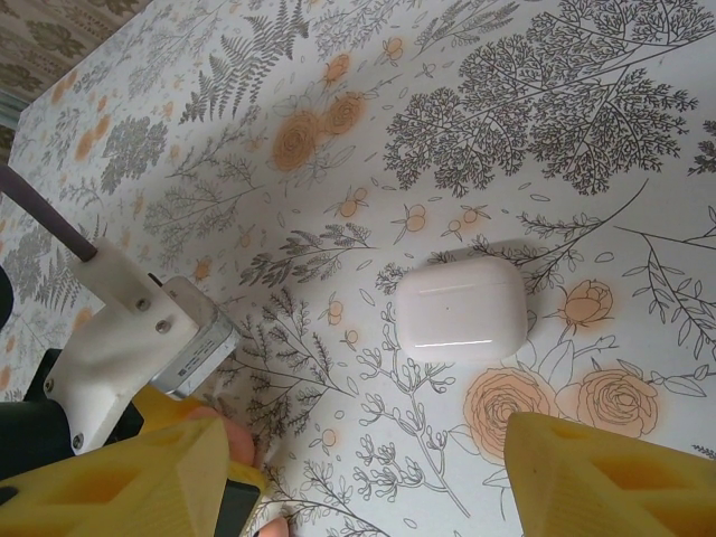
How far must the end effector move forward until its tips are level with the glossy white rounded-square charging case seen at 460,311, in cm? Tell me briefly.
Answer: 9.1 centimeters along the approach axis.
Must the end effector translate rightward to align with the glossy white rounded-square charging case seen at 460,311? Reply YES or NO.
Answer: YES
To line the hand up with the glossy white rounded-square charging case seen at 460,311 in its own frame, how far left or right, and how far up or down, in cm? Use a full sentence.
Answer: It's 4.2 centimeters right and 2.4 centimeters down in the gripper's frame.
